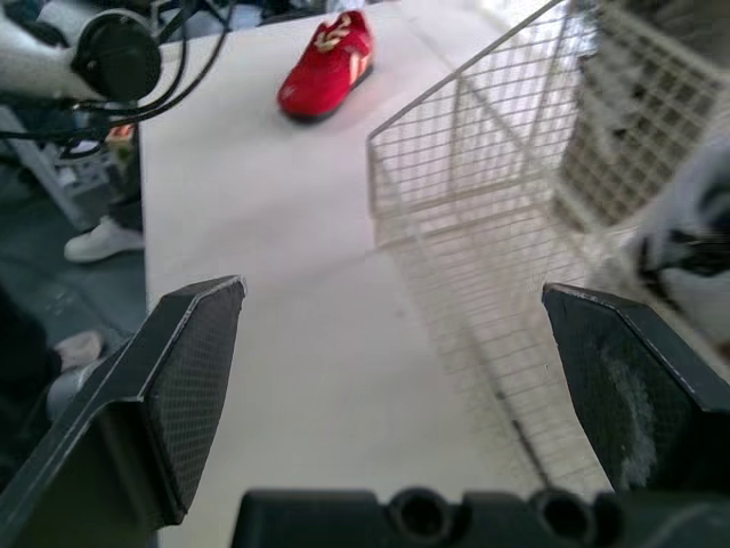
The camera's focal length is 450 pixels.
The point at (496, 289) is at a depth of 0.363 m.
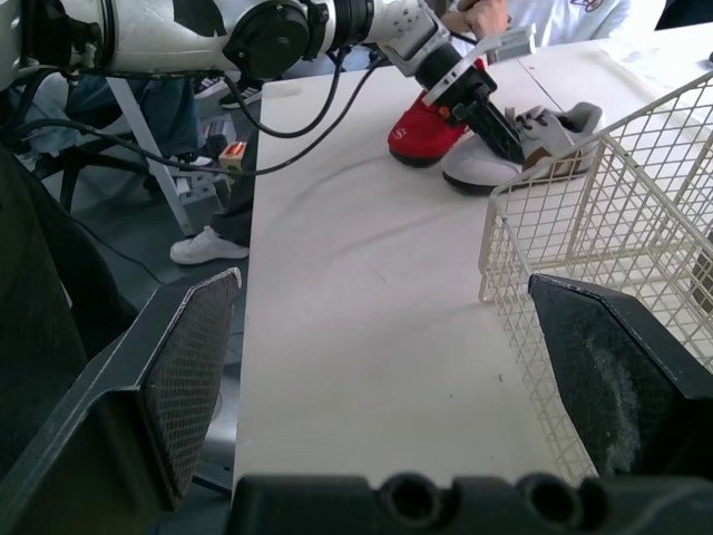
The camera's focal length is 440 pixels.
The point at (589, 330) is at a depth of 0.077 m.
